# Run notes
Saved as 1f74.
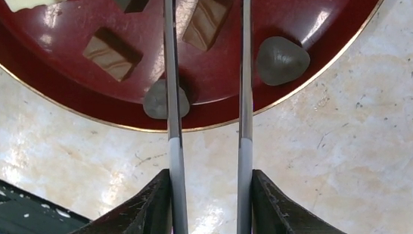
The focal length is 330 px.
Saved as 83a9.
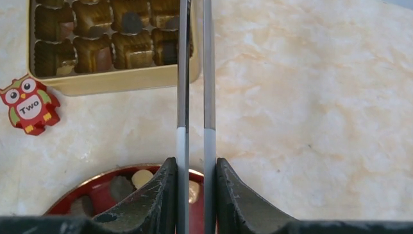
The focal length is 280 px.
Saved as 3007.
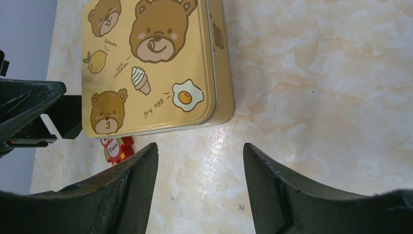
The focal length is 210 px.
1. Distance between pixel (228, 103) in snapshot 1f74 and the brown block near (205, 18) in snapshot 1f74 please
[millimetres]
63mm.
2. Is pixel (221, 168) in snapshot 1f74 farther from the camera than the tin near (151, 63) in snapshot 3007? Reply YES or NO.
YES.
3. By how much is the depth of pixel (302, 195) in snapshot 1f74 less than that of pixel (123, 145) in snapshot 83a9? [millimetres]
51mm.
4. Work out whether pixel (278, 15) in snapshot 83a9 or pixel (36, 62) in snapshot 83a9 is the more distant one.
Pixel (278, 15) in snapshot 83a9.
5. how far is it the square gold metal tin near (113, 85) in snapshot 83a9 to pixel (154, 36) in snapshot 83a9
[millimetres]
72mm.
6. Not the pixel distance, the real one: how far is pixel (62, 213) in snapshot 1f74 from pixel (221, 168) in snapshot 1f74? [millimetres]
168mm.
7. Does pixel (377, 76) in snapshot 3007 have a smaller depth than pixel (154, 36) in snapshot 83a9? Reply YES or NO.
YES.
